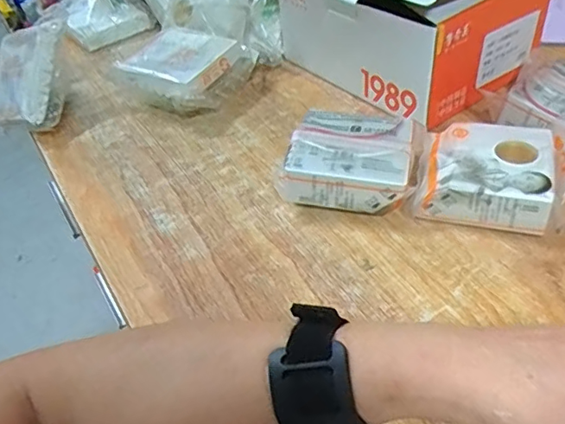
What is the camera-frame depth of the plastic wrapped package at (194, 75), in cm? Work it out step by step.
Edges: (115, 62), (237, 89)
Real span across the line of sight ~ 12.4 cm
Span in pixels = sqrt((237 - 115)**2 + (89 - 62)**2) = 125 px
Focal length ~ 530 px
Distance = focal length * real span / span in pixels = 530 * 12.4 / 125 = 52.6 cm
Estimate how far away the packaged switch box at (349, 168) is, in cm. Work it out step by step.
Edges: (279, 164), (419, 164)
Real span across the line of sight ~ 10.7 cm
Span in pixels = 419 - 279 = 140 px
Distance = focal length * real span / span in pixels = 530 * 10.7 / 140 = 40.5 cm
